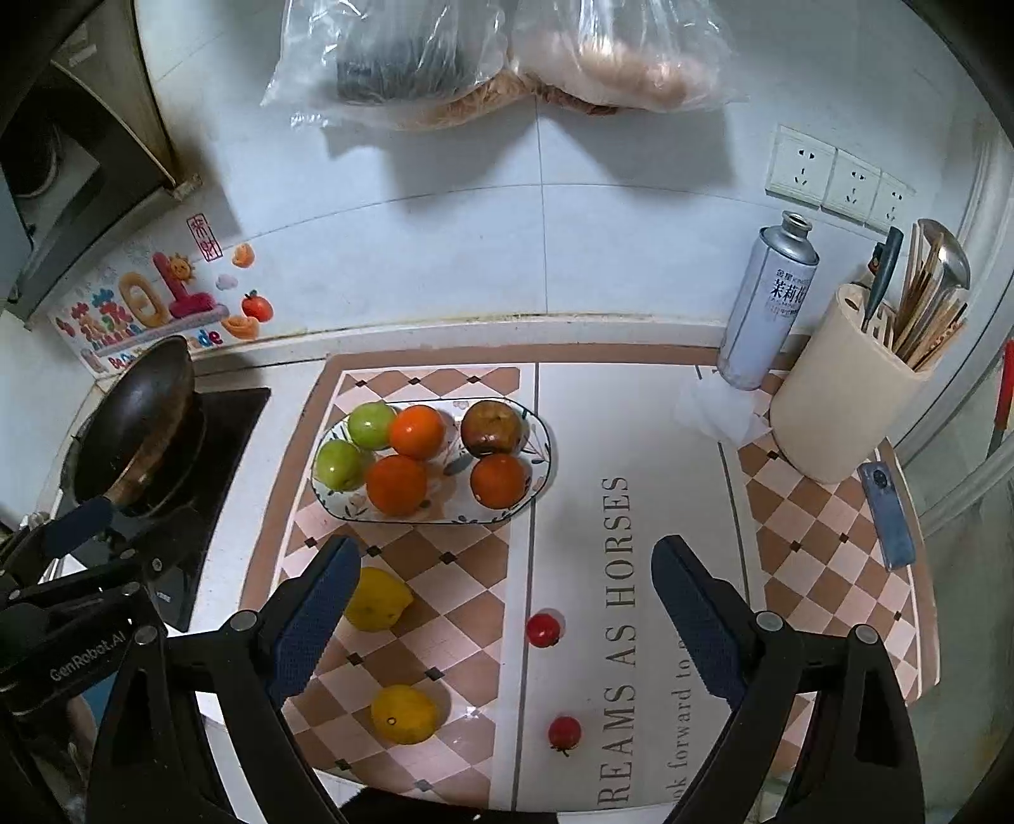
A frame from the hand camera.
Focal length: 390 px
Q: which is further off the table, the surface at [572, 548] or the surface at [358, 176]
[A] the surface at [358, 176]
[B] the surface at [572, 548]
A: A
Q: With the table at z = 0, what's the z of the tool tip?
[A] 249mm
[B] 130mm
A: A
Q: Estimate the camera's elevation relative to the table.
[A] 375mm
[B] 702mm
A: A
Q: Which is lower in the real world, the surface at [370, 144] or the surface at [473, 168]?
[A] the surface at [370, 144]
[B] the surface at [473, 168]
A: B
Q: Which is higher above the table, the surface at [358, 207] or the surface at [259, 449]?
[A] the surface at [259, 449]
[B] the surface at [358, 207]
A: B
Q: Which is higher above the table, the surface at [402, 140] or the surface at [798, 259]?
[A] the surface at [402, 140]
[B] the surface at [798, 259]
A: A
